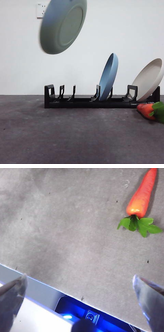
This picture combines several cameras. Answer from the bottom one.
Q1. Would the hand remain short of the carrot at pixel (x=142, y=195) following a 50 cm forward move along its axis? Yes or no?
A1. no

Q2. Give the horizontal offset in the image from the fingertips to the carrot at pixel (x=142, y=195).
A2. right: 130 mm

